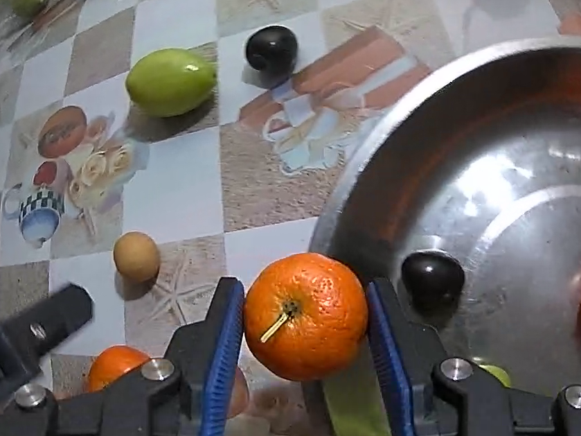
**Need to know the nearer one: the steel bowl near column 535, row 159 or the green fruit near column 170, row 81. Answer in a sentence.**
Of the steel bowl near column 535, row 159 and the green fruit near column 170, row 81, nearest the camera position is the steel bowl.

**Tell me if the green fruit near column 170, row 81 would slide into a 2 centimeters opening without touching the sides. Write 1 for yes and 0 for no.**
0

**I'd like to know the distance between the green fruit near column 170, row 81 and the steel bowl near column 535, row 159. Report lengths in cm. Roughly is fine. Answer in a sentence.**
The actual distance between the green fruit near column 170, row 81 and the steel bowl near column 535, row 159 is close to 19 centimeters.

